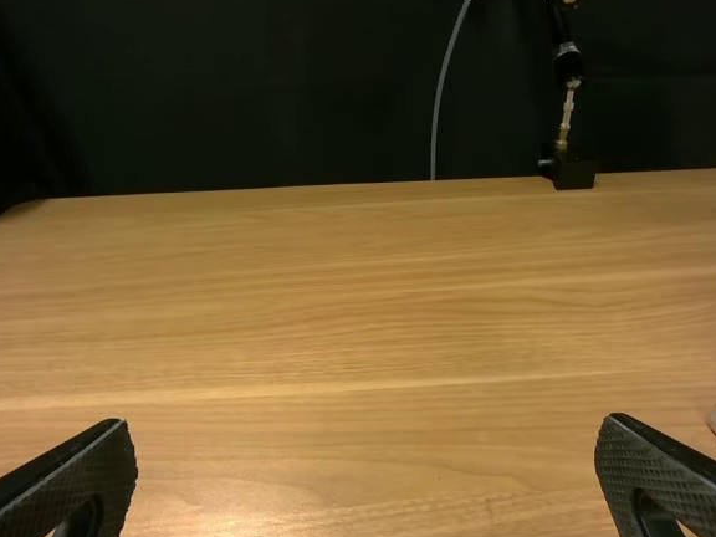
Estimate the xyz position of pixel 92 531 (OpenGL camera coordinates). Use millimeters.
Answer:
(-38, -37, -68)

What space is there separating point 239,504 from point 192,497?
0.083ft

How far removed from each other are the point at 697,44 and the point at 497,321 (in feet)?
1.861

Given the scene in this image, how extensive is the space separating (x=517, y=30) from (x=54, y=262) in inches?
23.61

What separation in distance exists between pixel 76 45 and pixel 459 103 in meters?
0.495

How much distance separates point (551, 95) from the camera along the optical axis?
0.657m

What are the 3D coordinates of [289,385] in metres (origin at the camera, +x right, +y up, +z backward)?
(-0.044, -0.076, -0.313)

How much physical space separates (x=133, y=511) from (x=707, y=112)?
2.755 ft

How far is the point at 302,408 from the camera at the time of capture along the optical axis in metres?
0.297

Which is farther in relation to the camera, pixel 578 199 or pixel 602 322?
pixel 578 199

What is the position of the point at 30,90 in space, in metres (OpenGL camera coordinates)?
(-0.424, 0.231, -0.622)

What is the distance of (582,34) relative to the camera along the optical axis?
63.8 cm

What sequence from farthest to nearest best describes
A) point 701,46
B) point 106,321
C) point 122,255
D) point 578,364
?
point 701,46 → point 122,255 → point 106,321 → point 578,364

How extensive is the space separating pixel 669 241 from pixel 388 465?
0.368 meters

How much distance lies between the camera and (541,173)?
612mm

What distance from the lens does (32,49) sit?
0.598 meters

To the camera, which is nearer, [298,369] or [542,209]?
[298,369]

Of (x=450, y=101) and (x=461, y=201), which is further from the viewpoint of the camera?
(x=450, y=101)

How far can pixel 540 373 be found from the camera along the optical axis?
315 mm

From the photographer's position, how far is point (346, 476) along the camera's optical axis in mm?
254

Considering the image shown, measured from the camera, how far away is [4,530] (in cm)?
5.7

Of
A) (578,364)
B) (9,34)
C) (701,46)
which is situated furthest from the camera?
(701,46)

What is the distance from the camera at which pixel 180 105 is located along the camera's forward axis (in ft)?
2.105
